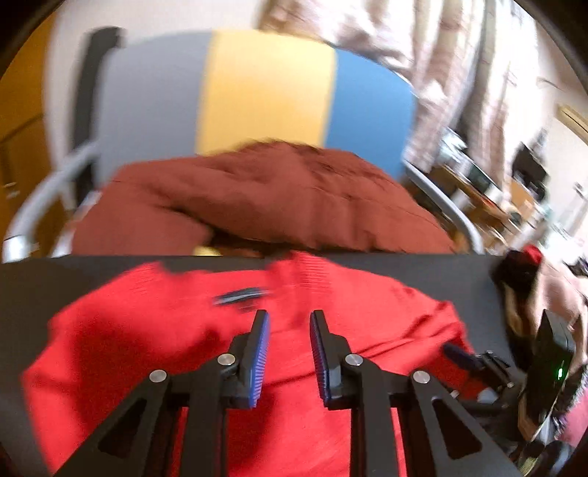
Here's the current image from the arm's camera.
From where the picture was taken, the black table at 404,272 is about 10.6 inches away.
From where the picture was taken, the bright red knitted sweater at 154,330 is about 5.6 inches away.
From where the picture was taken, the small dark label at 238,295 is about 7.2 inches away.
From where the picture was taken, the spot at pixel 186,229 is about 14.8 inches away.
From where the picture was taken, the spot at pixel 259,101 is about 21.2 inches away.
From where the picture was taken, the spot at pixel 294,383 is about 5.8 inches away.
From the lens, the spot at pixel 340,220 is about 14.9 inches away.
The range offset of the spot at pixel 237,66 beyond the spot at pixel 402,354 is 11.5 inches.
